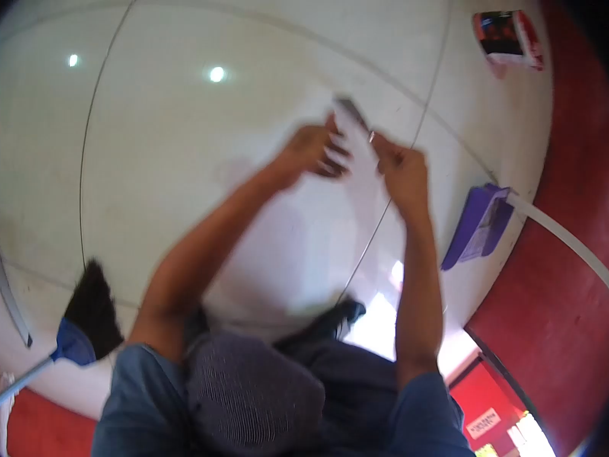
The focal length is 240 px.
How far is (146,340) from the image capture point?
0.649ft

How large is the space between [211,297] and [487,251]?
1.032 metres

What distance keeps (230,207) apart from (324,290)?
0.346m

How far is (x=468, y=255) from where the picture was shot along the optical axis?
71.7 cm

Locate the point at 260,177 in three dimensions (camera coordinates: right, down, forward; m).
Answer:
(-0.053, -0.063, 0.278)

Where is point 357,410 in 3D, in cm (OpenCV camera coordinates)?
(10.1, 32.0, 31.5)

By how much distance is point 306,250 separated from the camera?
1.564ft

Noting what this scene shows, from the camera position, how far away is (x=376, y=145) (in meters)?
0.306

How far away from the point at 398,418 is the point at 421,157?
360 millimetres

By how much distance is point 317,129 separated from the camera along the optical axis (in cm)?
28.2

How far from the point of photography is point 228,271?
453mm

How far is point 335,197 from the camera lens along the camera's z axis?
0.429 m

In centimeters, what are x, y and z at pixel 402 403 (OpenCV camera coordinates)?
(14.2, 23.8, 23.5)

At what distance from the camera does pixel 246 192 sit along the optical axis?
0.280 metres

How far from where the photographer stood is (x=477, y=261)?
0.773 metres
